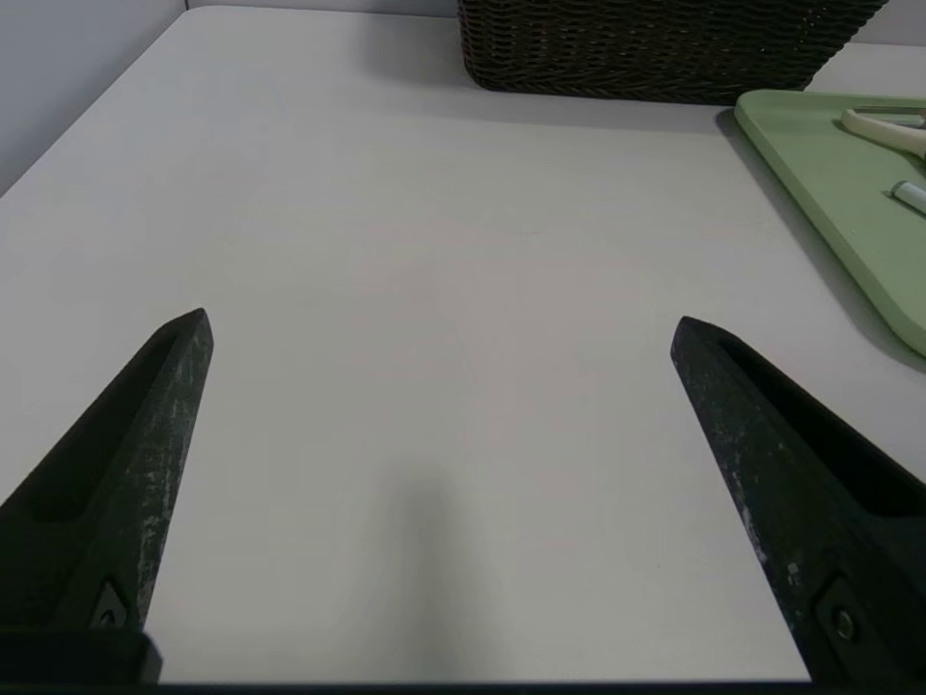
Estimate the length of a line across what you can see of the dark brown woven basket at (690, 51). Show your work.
Real span: about 23.8 cm
Edges: (464, 52), (834, 52)
Span in pixels = 834 - 464 = 370 px
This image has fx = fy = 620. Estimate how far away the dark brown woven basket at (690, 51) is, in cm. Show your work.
Depth = focal length * real span / span in pixels = 620 * 23.8 / 370 = 39.9 cm
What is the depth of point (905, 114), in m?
0.420
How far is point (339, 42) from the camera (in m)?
0.504
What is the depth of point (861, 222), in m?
0.327
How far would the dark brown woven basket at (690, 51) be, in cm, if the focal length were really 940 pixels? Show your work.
Depth = focal length * real span / span in pixels = 940 * 23.8 / 370 = 60.5 cm
